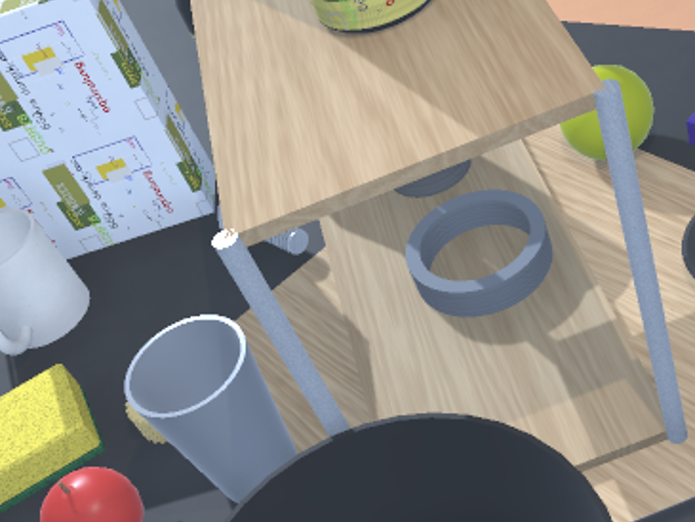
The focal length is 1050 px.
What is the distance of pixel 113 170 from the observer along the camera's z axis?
0.838m

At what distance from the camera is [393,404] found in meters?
0.648

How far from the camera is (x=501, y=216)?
0.723 metres

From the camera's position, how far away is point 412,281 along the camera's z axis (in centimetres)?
72.1

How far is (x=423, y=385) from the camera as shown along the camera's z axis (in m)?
0.650

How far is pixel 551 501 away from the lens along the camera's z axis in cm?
49.2

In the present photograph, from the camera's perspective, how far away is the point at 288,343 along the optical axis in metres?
0.467

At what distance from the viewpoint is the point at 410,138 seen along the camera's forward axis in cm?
43.7

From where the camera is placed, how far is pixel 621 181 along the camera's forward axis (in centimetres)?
44.2

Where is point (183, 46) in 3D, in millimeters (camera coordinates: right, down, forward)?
(-164, -216, 1093)
